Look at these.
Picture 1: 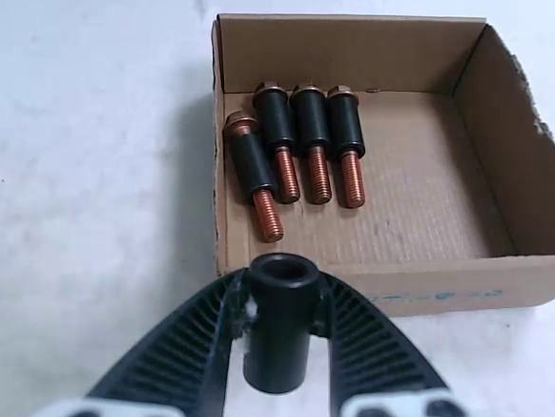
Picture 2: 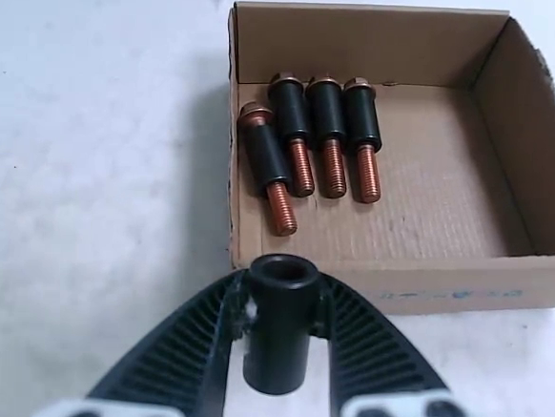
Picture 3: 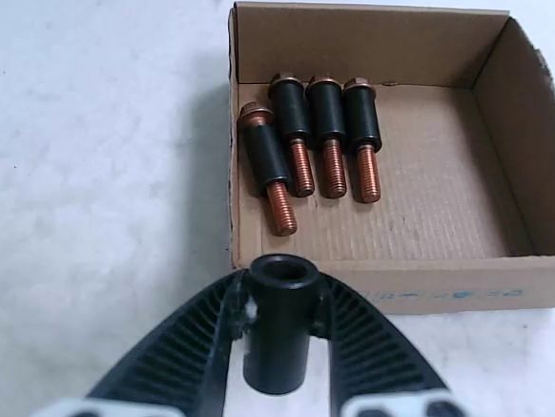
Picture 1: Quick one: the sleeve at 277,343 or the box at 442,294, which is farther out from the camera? the box
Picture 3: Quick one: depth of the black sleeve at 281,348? 12.3 cm
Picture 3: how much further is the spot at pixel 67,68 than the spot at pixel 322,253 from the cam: 5.7 cm
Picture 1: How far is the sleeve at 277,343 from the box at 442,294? 8.5 cm
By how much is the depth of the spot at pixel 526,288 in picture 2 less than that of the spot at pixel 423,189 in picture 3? 5.5 cm
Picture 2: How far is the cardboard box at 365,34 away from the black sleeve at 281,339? 17.7 cm
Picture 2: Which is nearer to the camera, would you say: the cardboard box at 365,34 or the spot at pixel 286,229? the spot at pixel 286,229
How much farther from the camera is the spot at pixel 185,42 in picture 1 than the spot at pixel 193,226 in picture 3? 7.6 cm
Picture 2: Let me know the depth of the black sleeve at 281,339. 12.0 cm
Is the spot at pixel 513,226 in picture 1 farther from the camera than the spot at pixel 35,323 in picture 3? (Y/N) Y
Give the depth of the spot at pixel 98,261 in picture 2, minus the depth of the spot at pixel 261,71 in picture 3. -5.0 cm
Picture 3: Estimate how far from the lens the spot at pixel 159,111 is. 24.6 cm
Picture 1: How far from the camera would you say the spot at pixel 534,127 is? 20.4 cm
